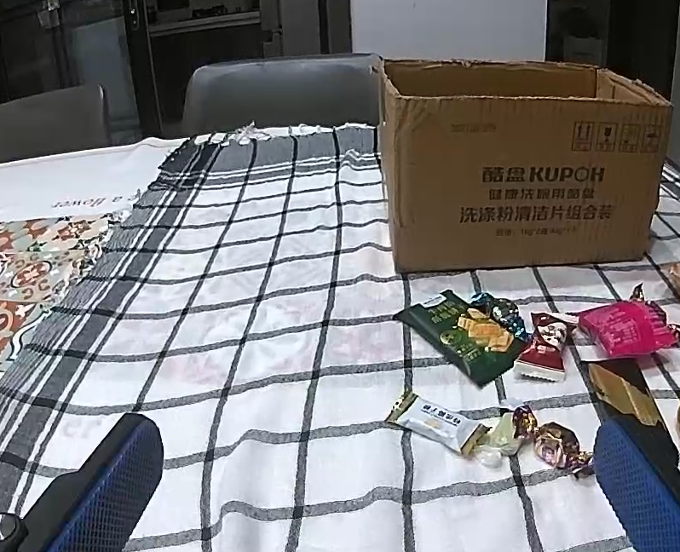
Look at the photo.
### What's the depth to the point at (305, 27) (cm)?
156.7 cm or so.

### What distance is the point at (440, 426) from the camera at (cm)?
The point at (440, 426) sits about 28.3 cm away.

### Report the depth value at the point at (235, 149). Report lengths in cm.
Roughly 77.4 cm.

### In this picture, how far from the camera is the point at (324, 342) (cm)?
Roughly 37.0 cm.

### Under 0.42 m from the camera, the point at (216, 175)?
no

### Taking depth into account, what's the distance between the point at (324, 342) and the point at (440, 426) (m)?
Looks like 0.116 m.

